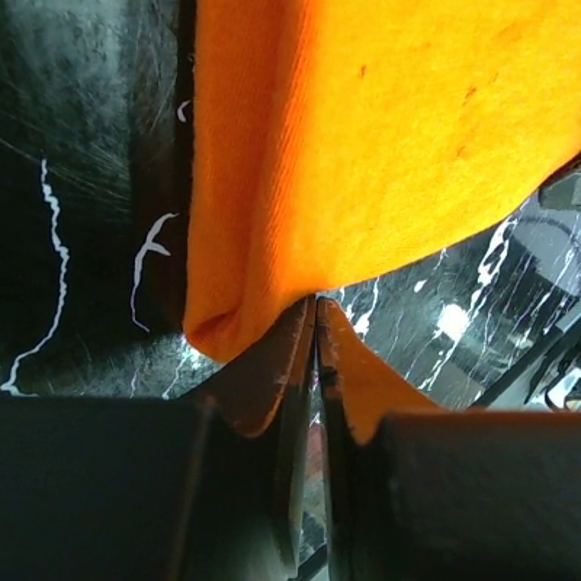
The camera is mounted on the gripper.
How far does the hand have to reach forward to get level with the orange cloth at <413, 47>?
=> 0.5 inches
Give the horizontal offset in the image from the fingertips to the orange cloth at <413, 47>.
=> right by 0.8 inches
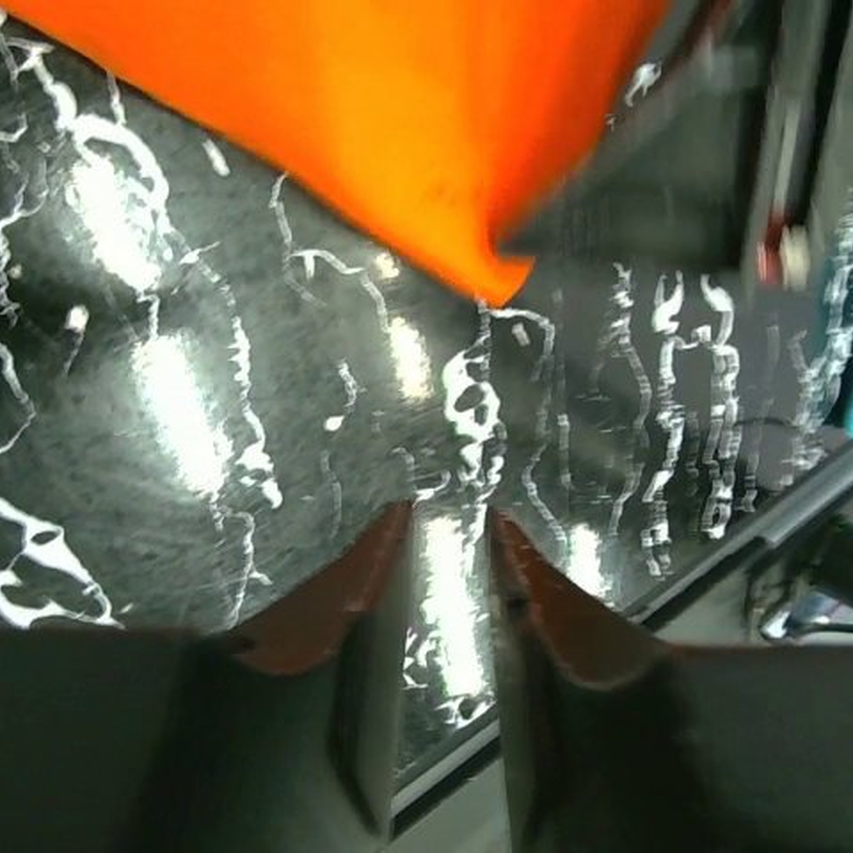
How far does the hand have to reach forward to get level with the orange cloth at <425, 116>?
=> 5.1 inches
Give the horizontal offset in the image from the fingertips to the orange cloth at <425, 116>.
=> left by 0.3 inches
